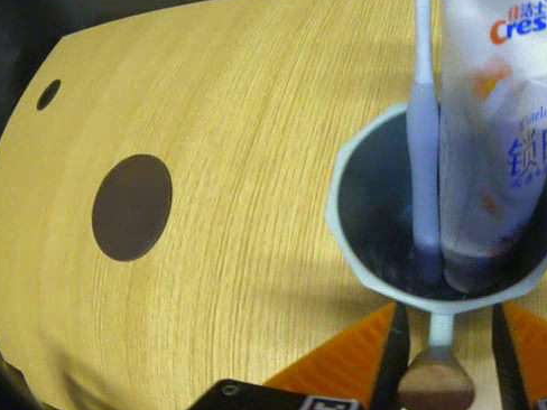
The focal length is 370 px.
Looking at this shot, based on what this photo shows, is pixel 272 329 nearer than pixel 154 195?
Yes

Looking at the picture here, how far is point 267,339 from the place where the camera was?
0.209 m

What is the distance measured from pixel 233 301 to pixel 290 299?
0.040 metres

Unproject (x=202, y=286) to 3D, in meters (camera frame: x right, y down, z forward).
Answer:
(-0.053, 0.061, 0.239)

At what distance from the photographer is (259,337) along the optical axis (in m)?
0.211

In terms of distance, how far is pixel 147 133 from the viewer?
0.321m

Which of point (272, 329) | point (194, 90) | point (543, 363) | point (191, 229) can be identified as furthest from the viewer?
point (194, 90)

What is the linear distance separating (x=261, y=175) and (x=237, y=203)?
2.8 cm

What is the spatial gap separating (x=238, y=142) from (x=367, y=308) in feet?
0.523

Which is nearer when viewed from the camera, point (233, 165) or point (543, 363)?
point (543, 363)

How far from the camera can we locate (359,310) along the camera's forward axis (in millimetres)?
195

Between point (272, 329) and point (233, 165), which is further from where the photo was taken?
point (233, 165)

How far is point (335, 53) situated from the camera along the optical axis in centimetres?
27.0

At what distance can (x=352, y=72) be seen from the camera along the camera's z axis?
25.6cm

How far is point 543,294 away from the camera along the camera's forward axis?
0.505ft

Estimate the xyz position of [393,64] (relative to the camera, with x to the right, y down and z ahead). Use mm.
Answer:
(87, -124, 246)

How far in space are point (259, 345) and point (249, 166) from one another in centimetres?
13.5

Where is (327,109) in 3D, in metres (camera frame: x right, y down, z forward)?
(0.037, -0.078, 0.251)

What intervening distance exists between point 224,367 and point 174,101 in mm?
250

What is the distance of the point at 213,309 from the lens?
0.230 meters

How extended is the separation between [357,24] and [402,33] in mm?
45

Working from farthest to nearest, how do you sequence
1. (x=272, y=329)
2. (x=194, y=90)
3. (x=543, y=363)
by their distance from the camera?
(x=194, y=90) → (x=272, y=329) → (x=543, y=363)

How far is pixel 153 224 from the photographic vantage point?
0.276 metres
